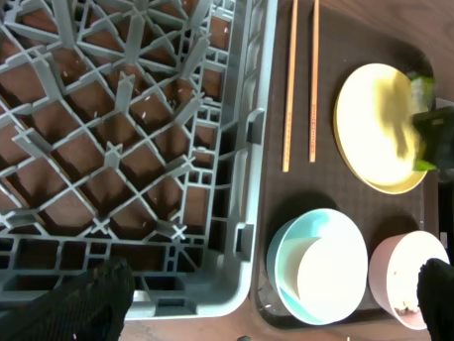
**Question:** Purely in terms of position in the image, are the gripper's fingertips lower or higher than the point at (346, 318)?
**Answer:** The gripper's fingertips are higher in the image.

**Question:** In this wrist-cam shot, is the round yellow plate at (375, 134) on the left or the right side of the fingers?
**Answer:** I'm going with right.

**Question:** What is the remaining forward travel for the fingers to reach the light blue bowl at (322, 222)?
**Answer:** About 21.5 centimetres along the axis.

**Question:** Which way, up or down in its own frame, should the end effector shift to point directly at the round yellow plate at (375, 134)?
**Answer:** It's down in the gripper's frame.

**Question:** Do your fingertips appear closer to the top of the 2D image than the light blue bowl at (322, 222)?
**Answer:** No.

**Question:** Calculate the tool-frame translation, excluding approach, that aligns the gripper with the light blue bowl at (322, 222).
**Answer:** Move 5.6 centimetres right and 14.0 centimetres down.

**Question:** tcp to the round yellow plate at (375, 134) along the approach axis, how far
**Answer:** Around 36.5 centimetres to go.

